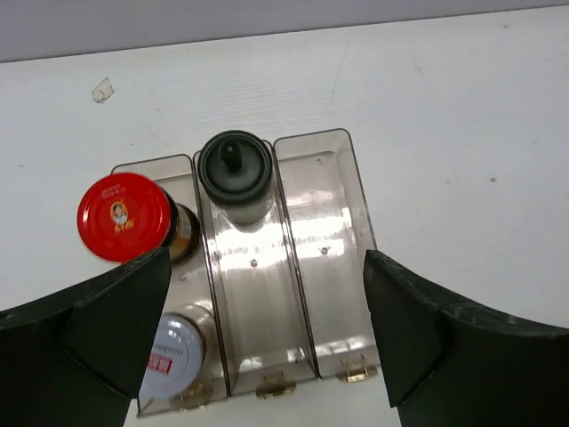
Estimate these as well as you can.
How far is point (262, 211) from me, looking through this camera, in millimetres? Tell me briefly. I'd say 352 millimeters.
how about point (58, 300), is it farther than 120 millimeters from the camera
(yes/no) no
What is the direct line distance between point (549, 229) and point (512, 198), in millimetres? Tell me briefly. Roughly 54 millimeters.
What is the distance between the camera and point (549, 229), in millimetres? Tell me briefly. About 401 millimeters from the camera.
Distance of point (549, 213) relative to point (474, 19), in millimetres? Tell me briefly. That's roughly 261 millimeters.
